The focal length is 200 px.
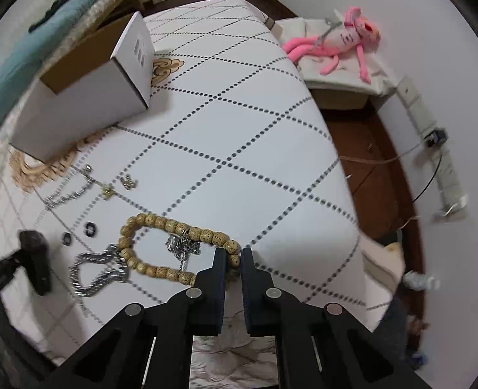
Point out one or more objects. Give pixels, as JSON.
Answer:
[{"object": "small silver chain", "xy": [183, 246]}, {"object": "wooden bead bracelet", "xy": [170, 225]}]

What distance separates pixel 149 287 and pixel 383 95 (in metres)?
0.751

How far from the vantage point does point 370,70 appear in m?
0.442

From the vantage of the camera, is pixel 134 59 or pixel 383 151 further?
pixel 383 151

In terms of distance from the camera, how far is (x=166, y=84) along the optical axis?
0.169 metres

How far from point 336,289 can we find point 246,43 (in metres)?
0.256

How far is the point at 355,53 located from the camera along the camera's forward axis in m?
0.456

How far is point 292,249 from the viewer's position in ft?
0.404

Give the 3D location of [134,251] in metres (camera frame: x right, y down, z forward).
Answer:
(-0.078, 0.042, 0.128)

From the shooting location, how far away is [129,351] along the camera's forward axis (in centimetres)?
3.8

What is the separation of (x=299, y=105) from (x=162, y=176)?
126mm

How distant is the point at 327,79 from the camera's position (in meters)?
0.451

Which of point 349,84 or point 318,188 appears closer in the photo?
point 318,188

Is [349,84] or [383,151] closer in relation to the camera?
[349,84]

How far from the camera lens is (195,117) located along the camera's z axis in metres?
0.154

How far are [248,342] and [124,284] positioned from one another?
0.329 ft

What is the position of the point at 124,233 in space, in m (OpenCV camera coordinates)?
(-0.085, 0.028, 0.128)

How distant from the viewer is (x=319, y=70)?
46.6 cm
